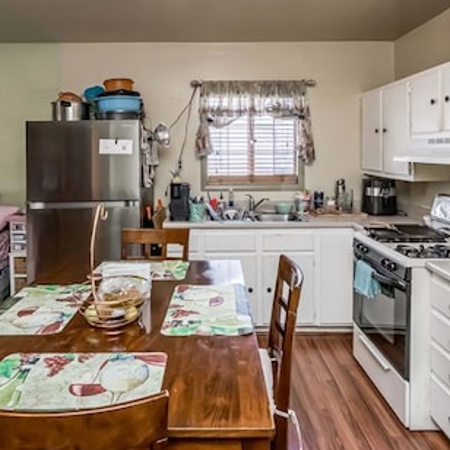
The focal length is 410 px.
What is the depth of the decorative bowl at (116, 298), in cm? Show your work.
Edge pixels: (86, 301), (145, 301)
True span ≈ 21.2 cm
Apparent span = 145 − 86 = 59 px
Depth = focal length × true span ÷ apparent span = 410 × 21.2 ÷ 59 = 147.3 cm
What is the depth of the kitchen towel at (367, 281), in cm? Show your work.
Edge pixels: (366, 262), (366, 298)
True span ≈ 23.3 cm
Apparent span = 298 − 262 = 36 px
Depth = focal length × true span ÷ apparent span = 410 × 23.3 ÷ 36 = 265.4 cm
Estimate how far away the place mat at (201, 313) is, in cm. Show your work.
Edge pixels: (161, 326), (253, 326)
True span ≈ 35.4 cm
Apparent span = 253 − 161 = 92 px
Depth = focal length × true span ÷ apparent span = 410 × 35.4 ÷ 92 = 157.8 cm
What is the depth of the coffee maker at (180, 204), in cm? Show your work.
Edge pixels: (179, 181), (179, 221)
True span ≈ 34.4 cm
Apparent span = 221 − 181 = 40 px
Depth = focal length × true span ÷ apparent span = 410 × 34.4 ÷ 40 = 352.6 cm
